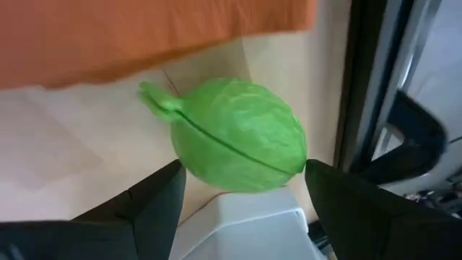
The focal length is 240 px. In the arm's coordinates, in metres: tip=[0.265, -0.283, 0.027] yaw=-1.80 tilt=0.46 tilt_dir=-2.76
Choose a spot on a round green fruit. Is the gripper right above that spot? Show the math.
Round green fruit: at (238, 137)
Going straight down, the gripper lands at: (253, 170)
Offset right in the picture ≈ -0.009 m
Offset up in the picture ≈ 0.026 m
Picture right, in the arm's axes = (cos(yaw), sin(yaw)) = (cos(-1.80), sin(-1.80)) = (-0.227, -0.974)
Picture up, in the arm's axes = (-sin(yaw), cos(yaw)) = (0.974, -0.227)
Move = offset right · picture right + offset up · picture up = -0.009 · (-0.227, -0.974) + 0.026 · (0.974, -0.227) = (0.027, 0.003) m
New position = tip + move = (0.265, -0.283) + (0.027, 0.003) = (0.292, -0.280) m
Length of the move = √(0.027² + 0.003²) = 0.027 m
Lined up (within 0.02 m)? 0.027 ≥ 0.02, so no
